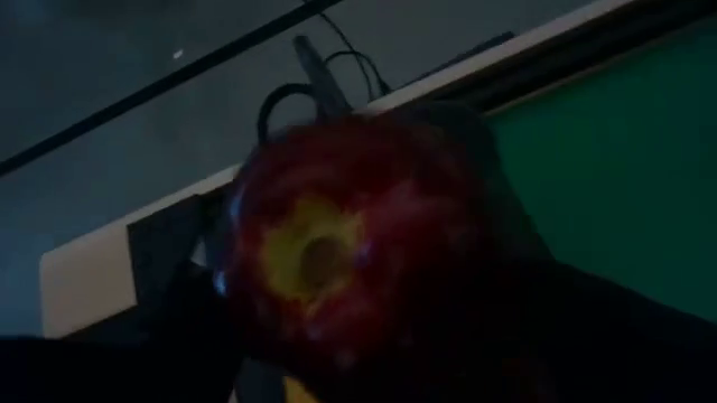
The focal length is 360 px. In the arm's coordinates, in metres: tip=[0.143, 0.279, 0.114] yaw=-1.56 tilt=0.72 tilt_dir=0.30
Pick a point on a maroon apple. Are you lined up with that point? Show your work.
Maroon apple: at (336, 235)
Where the gripper would land if lowered straight down: (394, 268)
Offset right in the picture ≈ -0.006 m
Offset up in the picture ≈ 0.002 m
Picture right, in the arm's axes = (cos(yaw), sin(yaw)) = (cos(-1.56), sin(-1.56)) = (0.011, -1.000)
Picture up, in the arm's axes = (-sin(yaw), cos(yaw)) = (1.000, 0.011)
Move = offset right × picture right + offset up × picture up = -0.006 × (0.011, -1.000) + 0.002 × (1.000, 0.011) = (0.002, 0.006) m
New position = tip + move = (0.143, 0.279) + (0.002, 0.006) = (0.145, 0.285) m
Distance to move = √(0.002² + 0.006²) = 0.006 m
Lined up (within 0.02 m)? 0.006 < 0.02, so yes
